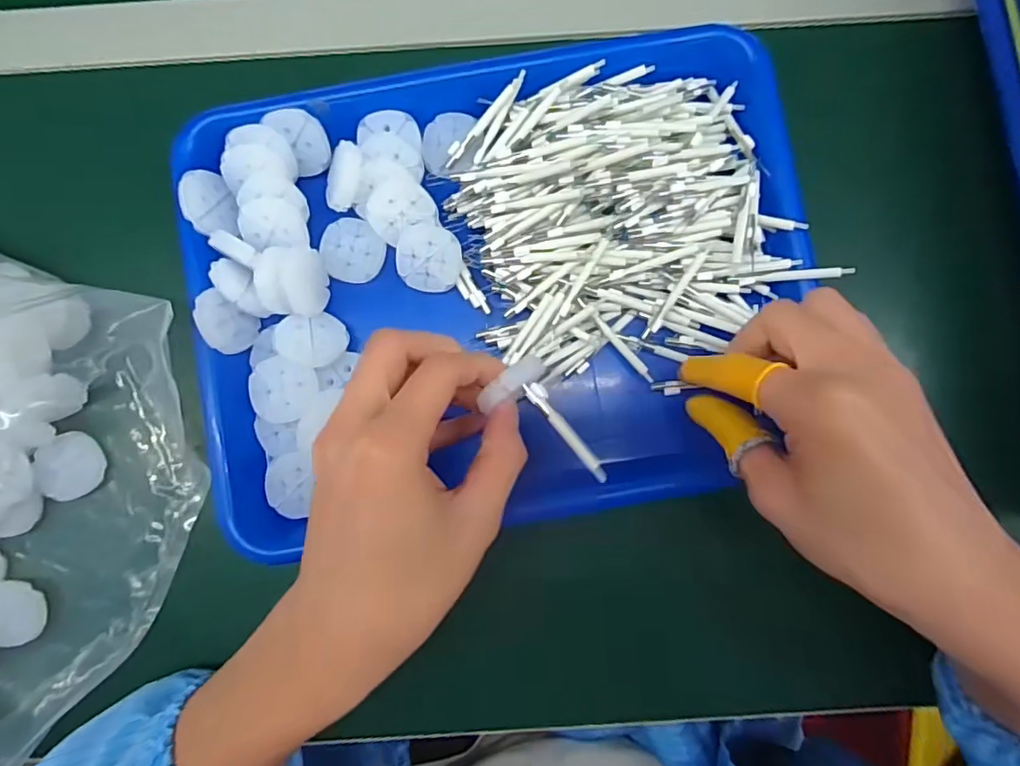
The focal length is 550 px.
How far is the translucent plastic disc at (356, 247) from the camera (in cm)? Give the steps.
Opposite edges: (318, 249), (386, 249)
Physical size ≈ 3.8 cm
Apparent size = 386 − 318 = 68 px
Distance from the camera = focal length × physical size / apparent size = 550 × 3.8 / 68 = 30.7 cm
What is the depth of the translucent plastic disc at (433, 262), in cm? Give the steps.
Opposite edges: (429, 223), (429, 293)
Physical size ≈ 3.8 cm
Apparent size = 293 − 223 = 70 px
Distance from the camera = focal length × physical size / apparent size = 550 × 3.8 / 70 = 29.9 cm
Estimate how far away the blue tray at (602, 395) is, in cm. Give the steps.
Opposite edges: (186, 291), (801, 190)
Physical size ≈ 33.9 cm
Apparent size = √((801 − 186)² + (291 − 190)²) = 623 px
Distance from the camera = focal length × physical size / apparent size = 550 × 33.9 / 623 = 29.9 cm
